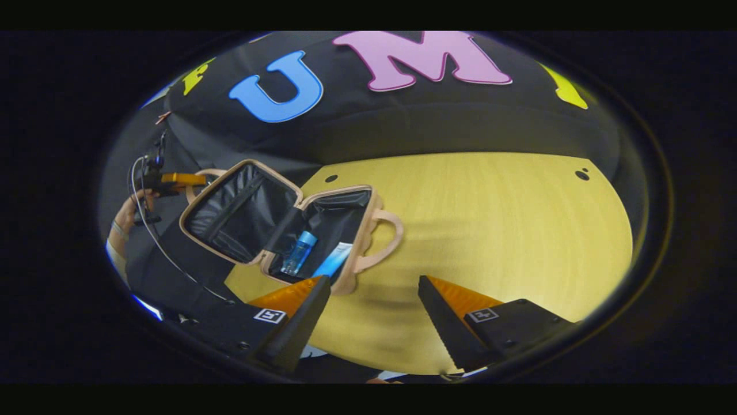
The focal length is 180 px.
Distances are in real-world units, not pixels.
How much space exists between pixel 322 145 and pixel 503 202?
2.022ft

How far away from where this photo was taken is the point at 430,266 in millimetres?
277

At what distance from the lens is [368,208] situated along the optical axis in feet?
1.15

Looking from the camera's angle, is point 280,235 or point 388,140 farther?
point 388,140

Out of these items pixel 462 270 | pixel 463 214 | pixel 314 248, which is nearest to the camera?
pixel 462 270

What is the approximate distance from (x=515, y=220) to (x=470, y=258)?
0.15 meters

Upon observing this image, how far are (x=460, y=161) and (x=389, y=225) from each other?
1.067 feet

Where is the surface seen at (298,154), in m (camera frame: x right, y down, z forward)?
(-0.289, -0.312, 0.621)

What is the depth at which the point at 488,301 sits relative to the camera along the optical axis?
0.08 meters

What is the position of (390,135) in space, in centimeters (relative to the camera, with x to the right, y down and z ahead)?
(7.0, -31.8, 49.8)

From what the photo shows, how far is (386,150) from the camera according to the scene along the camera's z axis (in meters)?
0.57

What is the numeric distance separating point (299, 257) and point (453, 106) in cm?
59.8

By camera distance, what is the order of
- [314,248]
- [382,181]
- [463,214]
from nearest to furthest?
[463,214], [314,248], [382,181]

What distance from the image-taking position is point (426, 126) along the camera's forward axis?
0.42m

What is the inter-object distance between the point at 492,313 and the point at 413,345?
20.0cm

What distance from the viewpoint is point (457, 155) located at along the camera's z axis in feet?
1.54

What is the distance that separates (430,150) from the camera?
1.697 feet

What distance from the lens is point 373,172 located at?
550 millimetres

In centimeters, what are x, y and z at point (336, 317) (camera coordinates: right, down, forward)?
(-5.9, 19.6, 26.4)

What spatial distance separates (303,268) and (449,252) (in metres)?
0.31

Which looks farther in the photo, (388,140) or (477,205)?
(388,140)

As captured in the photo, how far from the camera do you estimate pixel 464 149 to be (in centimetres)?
46.3
